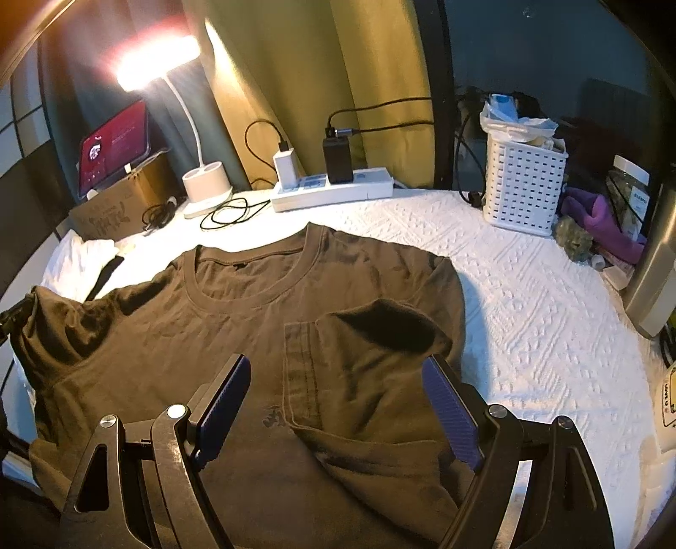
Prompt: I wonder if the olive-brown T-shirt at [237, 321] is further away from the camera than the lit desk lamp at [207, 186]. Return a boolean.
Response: False

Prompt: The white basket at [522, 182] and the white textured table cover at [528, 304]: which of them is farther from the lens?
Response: The white basket.

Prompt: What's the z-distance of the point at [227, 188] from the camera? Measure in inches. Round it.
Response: 18 in.

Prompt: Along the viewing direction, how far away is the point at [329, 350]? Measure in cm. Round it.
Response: 19 cm.

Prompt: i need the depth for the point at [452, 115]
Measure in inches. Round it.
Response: 10 in.

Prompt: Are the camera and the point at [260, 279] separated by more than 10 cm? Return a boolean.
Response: True

